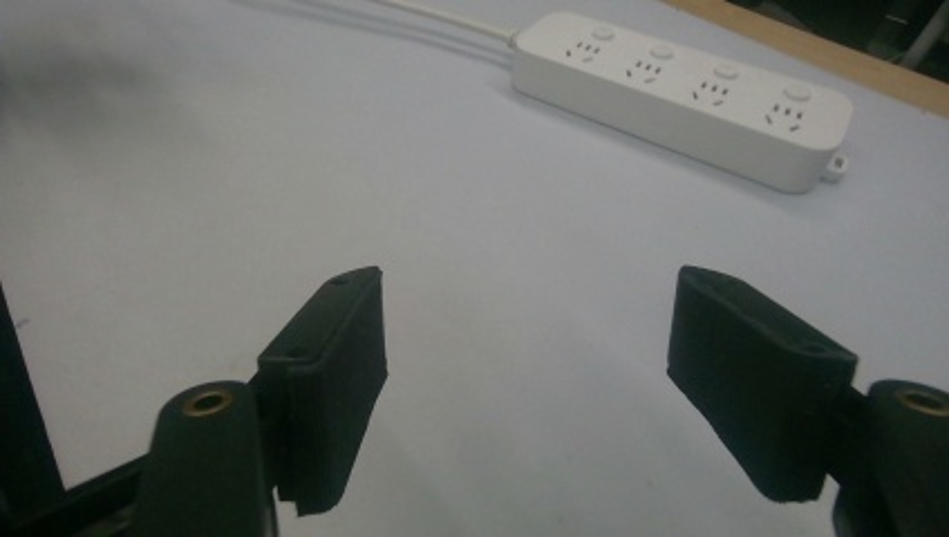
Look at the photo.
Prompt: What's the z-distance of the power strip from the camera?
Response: About 27.6 cm.

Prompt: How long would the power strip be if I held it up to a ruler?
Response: Roughly 19.3 cm at its longest.

